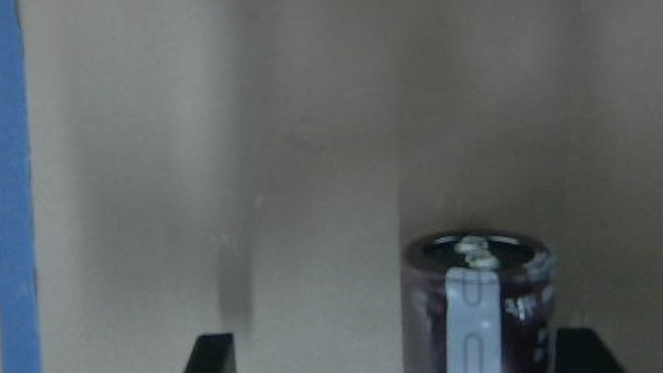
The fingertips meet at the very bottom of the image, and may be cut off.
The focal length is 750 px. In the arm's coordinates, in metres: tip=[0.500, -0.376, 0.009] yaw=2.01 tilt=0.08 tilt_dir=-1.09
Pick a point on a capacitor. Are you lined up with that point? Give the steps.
Capacitor: at (476, 285)
Going straight down, the gripper lands at: (391, 346)
Offset right in the picture ≈ 0.016 m
Offset up in the picture ≈ 0.025 m
Picture right, in the arm's axes = (cos(yaw), sin(yaw)) = (cos(2.01), sin(2.01)) = (-0.425, 0.905)
Picture up, in the arm's axes = (-sin(yaw), cos(yaw)) = (-0.905, -0.425)
Move = offset right * picture right + offset up * picture up = 0.016 * (-0.425, 0.905) + 0.025 * (-0.905, -0.425) = (-0.029, 0.004) m
New position = tip + move = (0.500, -0.376) + (-0.029, 0.004) = (0.471, -0.372) m
Length of the move = sqrt((-0.029)^2 + 0.004^2) = 0.029 m
Lined up (within 0.02 m)? 0.029 >= 0.02, so no
